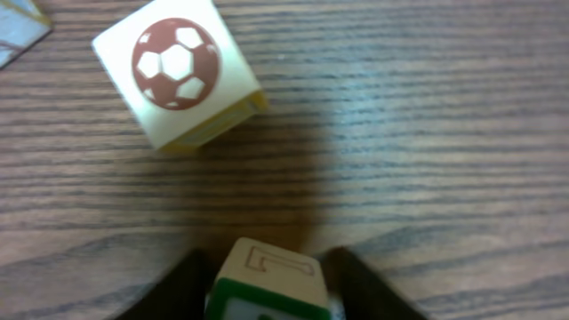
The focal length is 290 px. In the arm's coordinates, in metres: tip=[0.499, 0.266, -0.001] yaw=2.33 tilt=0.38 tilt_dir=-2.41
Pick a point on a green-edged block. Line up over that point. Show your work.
Green-edged block: pixel (242, 301)
Where the gripper would land: (281, 264)
Error right in the picture ≈ -0.009 m
Error up in the picture ≈ 0.003 m
Picture right, in the arm's axes = (cos(yaw), sin(yaw)) = (cos(2.33), sin(2.33)) = (-0.688, 0.725)
Picture up, in the arm's axes = (-sin(yaw), cos(yaw)) = (-0.725, -0.688)
Move = error right · picture right + error up · picture up = -0.009 · (-0.688, 0.725) + 0.003 · (-0.725, -0.688) = (0.004, -0.009) m
Target = tip + move = (0.499, 0.266) + (0.004, -0.009) = (0.503, 0.257) m
Length of the move = √(0.004² + (-0.009)²) = 0.010 m
Already lined up (within 0.02 m)? 0.010 < 0.02, so yes
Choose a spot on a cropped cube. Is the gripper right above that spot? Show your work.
Cropped cube: pixel (180, 74)
Where the gripper would land: (281, 264)
Error right in the picture ≈ -0.023 m
Error up in the picture ≈ 0.055 m
Picture right, in the arm's axes = (cos(yaw), sin(yaw)) = (cos(2.33), sin(2.33)) = (-0.688, 0.725)
Picture up, in the arm's axes = (-sin(yaw), cos(yaw)) = (-0.725, -0.688)
Move = error right · picture right + error up · picture up = -0.023 · (-0.688, 0.725) + 0.055 · (-0.725, -0.688) = (-0.024, -0.055) m
Target = tip + move = (0.499, 0.266) + (-0.024, -0.055) = (0.475, 0.211) m
Length of the move = √((-0.024)² + (-0.055)²) = 0.060 m
Lined up (within 0.02 m)? 0.060 ≥ 0.02, so no
